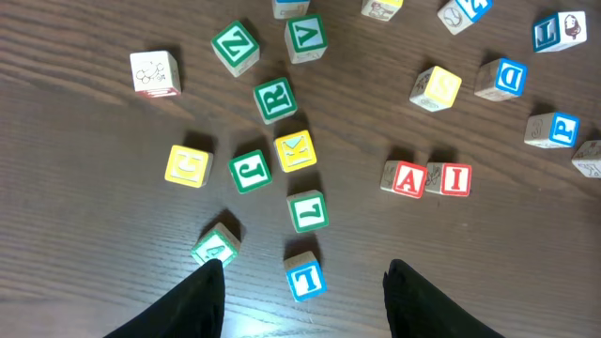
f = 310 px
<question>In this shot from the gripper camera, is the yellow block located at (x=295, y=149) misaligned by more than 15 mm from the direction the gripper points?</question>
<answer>Yep.</answer>
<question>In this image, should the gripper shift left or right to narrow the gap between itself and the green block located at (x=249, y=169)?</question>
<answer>left</answer>
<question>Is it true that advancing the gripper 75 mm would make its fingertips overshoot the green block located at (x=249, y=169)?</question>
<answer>Nope.</answer>
